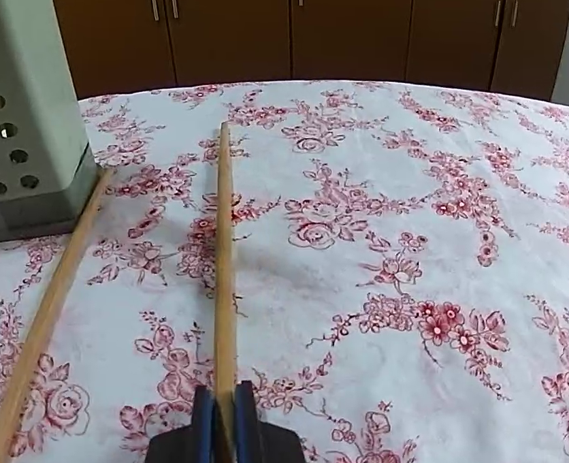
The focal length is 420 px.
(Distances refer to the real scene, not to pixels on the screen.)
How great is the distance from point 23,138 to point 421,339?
0.18 meters

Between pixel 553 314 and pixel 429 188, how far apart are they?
0.10 meters

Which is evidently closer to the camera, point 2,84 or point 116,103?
point 2,84

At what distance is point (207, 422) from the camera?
95mm

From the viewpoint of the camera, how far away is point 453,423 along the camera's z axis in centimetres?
12.1

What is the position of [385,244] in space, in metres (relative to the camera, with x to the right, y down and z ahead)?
(0.046, 0.005, 0.185)

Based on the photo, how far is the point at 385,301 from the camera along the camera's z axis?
160 millimetres

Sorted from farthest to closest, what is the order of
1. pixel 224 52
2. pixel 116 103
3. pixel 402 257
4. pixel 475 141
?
pixel 224 52, pixel 116 103, pixel 475 141, pixel 402 257

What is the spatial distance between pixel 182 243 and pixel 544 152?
27.5 centimetres

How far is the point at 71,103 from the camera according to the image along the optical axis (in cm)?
18.0

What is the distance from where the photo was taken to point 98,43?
3.754ft

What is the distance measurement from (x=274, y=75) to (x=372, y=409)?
1361 millimetres

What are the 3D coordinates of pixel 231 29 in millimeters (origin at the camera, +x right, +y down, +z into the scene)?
(-146, -648, 1217)

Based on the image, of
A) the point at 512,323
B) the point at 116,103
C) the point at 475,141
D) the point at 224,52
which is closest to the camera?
the point at 512,323

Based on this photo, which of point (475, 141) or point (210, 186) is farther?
point (475, 141)

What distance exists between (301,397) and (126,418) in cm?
5.8

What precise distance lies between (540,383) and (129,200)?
0.676ft

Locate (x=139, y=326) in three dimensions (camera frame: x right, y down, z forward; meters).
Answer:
(-0.054, 0.035, 0.146)

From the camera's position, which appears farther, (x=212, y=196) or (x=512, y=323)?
(x=212, y=196)

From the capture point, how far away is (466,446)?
0.375 feet

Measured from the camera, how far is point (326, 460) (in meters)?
0.11

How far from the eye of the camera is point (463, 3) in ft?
4.06

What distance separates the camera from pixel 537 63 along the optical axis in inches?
55.68
